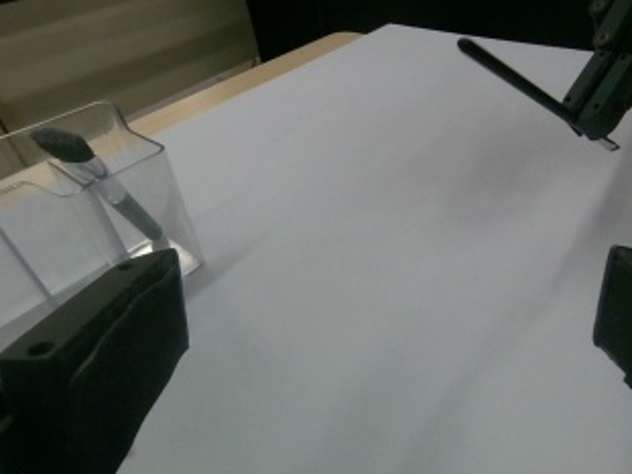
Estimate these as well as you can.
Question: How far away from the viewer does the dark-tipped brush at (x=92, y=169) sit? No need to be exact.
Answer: 213 mm

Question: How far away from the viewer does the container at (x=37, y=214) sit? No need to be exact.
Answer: 207 mm

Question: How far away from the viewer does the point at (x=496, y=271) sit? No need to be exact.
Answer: 262 mm

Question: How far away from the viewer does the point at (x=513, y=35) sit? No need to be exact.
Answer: 1011 mm

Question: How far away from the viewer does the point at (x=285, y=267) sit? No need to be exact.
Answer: 285 mm

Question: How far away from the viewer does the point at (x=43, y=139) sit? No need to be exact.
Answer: 188 mm

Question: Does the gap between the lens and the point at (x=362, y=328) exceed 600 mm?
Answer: no

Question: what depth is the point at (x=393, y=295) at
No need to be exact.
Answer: 256 mm

